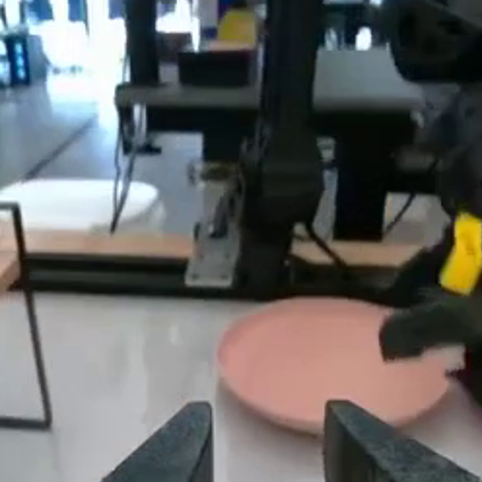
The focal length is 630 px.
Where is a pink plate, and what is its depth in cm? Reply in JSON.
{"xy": [300, 360], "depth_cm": 55.7}
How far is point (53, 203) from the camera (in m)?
1.537
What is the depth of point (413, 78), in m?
0.334
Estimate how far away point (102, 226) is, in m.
1.410
